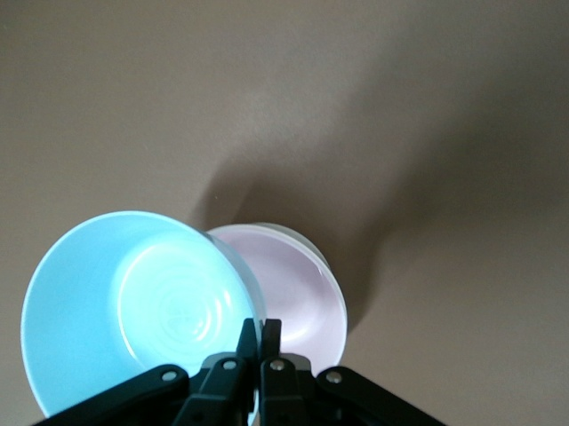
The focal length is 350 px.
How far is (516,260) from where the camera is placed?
22.1cm

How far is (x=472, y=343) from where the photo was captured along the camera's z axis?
0.773ft

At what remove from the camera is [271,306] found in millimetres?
242

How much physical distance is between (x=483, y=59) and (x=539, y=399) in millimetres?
228

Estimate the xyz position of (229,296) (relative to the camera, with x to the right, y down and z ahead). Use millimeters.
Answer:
(-29, 43, 178)

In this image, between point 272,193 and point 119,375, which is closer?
point 119,375

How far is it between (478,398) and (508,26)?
0.24 m

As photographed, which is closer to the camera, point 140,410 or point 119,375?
point 140,410

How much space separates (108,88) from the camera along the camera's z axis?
247 millimetres

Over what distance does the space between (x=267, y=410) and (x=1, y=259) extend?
327 mm

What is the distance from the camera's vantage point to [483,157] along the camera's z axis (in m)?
0.21

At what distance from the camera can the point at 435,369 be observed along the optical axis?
0.798 feet

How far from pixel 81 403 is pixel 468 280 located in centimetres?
22.3

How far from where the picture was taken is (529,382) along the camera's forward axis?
0.23 m

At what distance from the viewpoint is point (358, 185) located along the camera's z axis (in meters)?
0.23

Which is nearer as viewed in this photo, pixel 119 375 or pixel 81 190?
pixel 119 375

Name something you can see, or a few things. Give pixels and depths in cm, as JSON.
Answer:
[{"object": "pink bowl", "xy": [298, 294], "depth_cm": 23.5}, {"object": "light blue bowl", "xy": [133, 303], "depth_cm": 18.2}]

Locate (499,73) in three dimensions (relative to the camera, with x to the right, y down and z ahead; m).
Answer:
(0.124, -0.083, 0.199)
